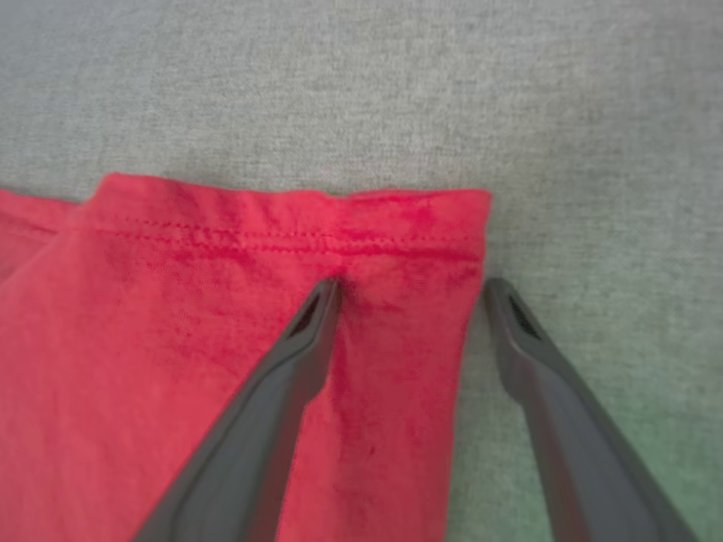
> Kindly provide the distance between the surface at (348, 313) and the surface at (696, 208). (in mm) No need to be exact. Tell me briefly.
They're about 89 millimeters apart.
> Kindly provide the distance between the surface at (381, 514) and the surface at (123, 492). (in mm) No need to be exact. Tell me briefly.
They're about 86 millimeters apart.
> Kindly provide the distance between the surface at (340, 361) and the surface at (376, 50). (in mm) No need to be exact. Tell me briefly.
They're about 90 millimeters apart.
